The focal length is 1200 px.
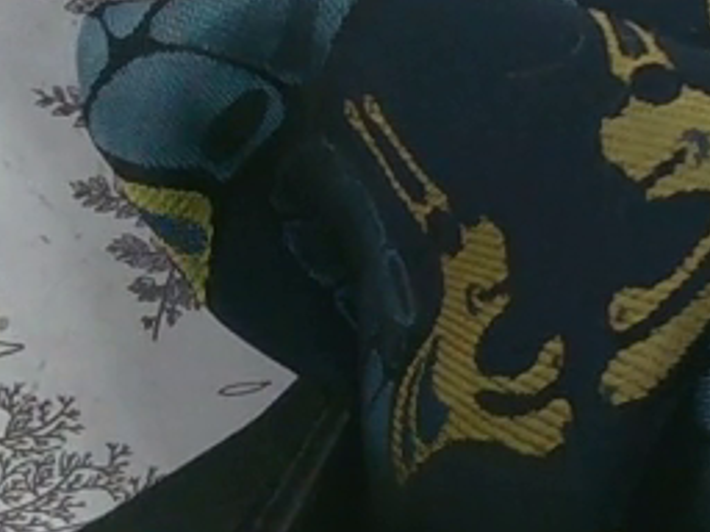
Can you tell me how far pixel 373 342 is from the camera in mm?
104

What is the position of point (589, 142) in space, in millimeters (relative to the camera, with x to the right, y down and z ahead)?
(19, -10, 92)

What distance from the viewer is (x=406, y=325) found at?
100 millimetres

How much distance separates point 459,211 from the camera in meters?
0.096

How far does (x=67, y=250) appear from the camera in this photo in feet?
0.512

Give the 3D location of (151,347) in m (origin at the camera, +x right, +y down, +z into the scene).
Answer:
(-0.025, 0.010, 0.161)

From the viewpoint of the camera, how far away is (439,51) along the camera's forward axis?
0.317ft

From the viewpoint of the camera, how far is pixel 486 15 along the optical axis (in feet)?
0.316

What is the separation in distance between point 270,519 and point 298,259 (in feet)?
0.096

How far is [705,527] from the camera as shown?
0.100 m

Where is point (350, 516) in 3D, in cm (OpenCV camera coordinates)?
(0.0, 2.1, 10.6)

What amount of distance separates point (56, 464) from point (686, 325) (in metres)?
0.105

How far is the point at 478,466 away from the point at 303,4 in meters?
0.041

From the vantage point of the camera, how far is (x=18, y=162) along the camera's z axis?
15.1 centimetres

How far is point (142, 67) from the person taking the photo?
10.5cm

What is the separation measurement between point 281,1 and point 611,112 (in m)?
0.030
